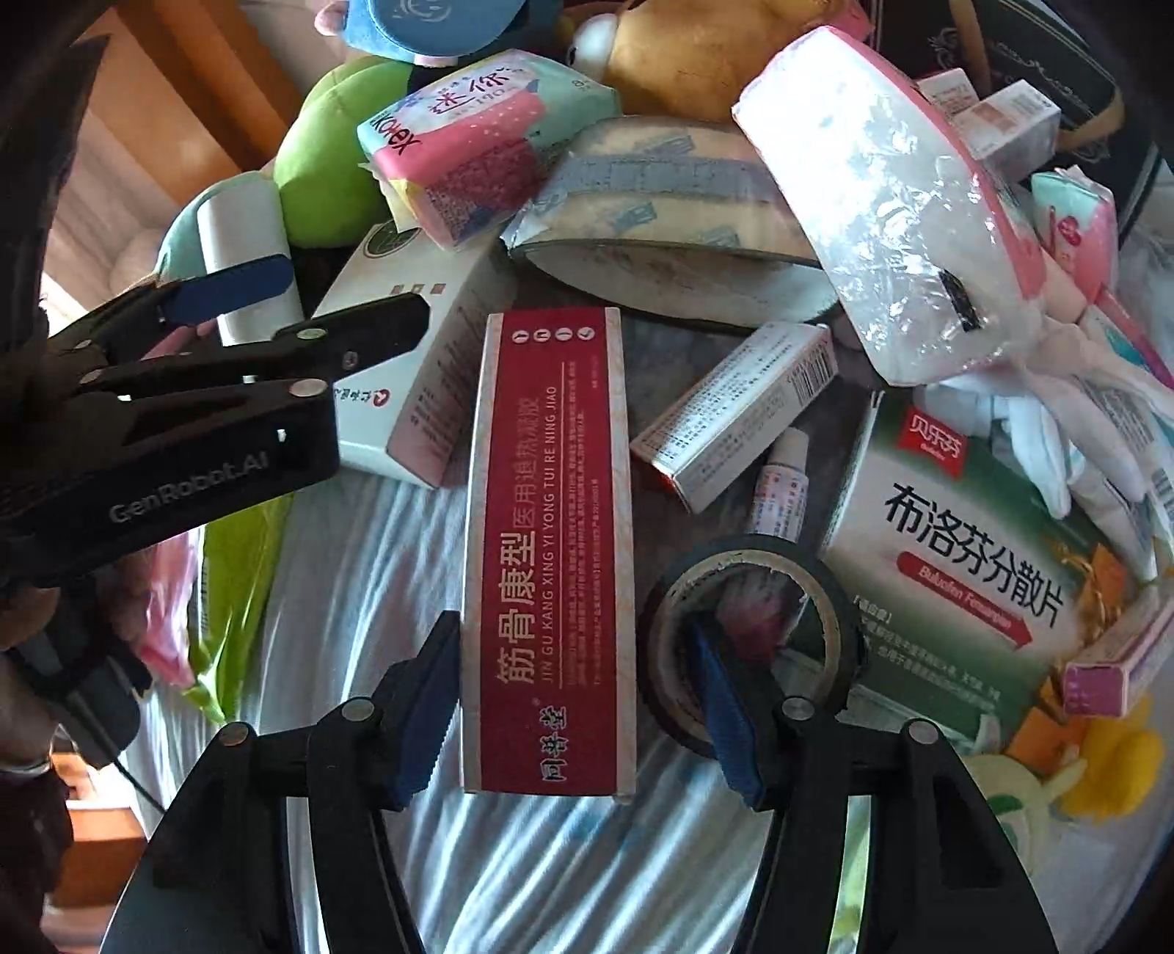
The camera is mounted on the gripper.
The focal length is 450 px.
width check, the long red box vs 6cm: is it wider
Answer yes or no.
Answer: no
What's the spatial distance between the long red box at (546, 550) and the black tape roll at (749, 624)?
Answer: 5.0cm
